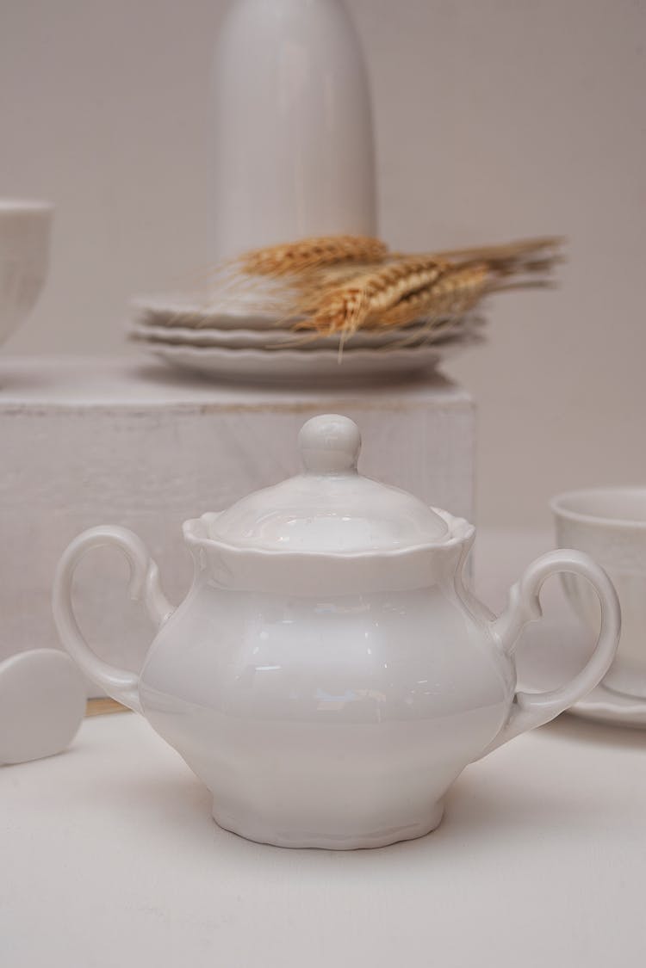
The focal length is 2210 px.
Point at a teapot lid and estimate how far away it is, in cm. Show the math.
Pixel: (328, 503)
Edge pixels: (212, 517), (437, 513)
Size in the image = sqrt((437 - 212)**2 + (517 - 513)**2) = 225 px
True size ~ 7.7 cm
Depth = focal length * true size / size in the image = 2210 * 7.7 / 225 = 75.6 cm
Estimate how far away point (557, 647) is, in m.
0.951
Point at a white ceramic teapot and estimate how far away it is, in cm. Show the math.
Pixel: (332, 651)
Edge pixels: (57, 625), (599, 679)
Size in the image = sqrt((599 - 57)**2 + (679 - 625)**2) = 545 px
True size ~ 18.4 cm
Depth = focal length * true size / size in the image = 2210 * 18.4 / 545 = 74.6 cm
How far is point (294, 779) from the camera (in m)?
0.737
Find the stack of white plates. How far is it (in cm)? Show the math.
Pixel: (286, 346)
Edge pixels: (129, 334), (475, 340)
Size in the image = sqrt((475 - 129)**2 + (340 - 334)**2) = 346 px
True size ~ 14.5 cm
Depth = focal length * true size / size in the image = 2210 * 14.5 / 346 = 92.6 cm
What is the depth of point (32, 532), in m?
0.908
